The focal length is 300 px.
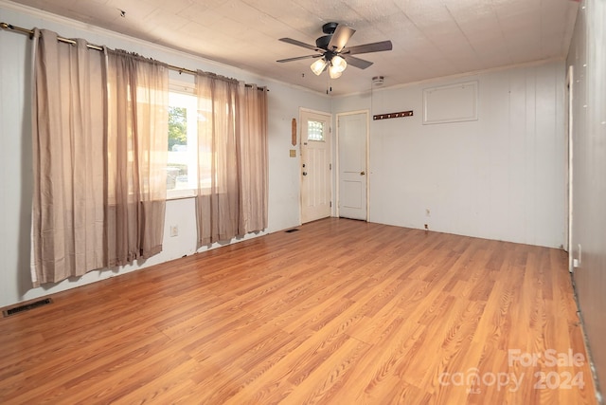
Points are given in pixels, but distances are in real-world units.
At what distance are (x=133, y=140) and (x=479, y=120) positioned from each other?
16.0 ft

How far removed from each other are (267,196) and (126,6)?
3.05 meters

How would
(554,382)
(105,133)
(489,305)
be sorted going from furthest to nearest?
(105,133) → (489,305) → (554,382)

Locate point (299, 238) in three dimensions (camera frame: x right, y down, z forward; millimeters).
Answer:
(-54, 588, 4891)

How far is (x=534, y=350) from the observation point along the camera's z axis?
1.92 metres

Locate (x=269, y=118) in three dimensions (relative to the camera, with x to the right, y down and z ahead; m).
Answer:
(-0.57, -1.43, 5.08)

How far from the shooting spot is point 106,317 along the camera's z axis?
2445 mm

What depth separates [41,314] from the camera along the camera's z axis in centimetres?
249

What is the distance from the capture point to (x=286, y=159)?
5.42 m

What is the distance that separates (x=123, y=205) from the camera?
3.24 m

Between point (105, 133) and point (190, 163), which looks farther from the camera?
point (190, 163)

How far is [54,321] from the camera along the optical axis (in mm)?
2389

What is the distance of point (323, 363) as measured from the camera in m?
1.84

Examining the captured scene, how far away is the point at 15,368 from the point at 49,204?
1.46 meters

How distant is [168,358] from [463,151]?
493 cm

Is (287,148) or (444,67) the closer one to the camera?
(444,67)

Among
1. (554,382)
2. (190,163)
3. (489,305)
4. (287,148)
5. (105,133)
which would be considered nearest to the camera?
(554,382)

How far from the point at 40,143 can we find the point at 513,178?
5.77 meters

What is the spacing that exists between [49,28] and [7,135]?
3.52 ft

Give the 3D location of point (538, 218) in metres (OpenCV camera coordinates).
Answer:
(3.38, 0.23, 4.30)

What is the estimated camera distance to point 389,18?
2.89 metres

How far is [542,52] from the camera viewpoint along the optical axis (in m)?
3.85

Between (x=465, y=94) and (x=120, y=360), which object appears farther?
(x=465, y=94)
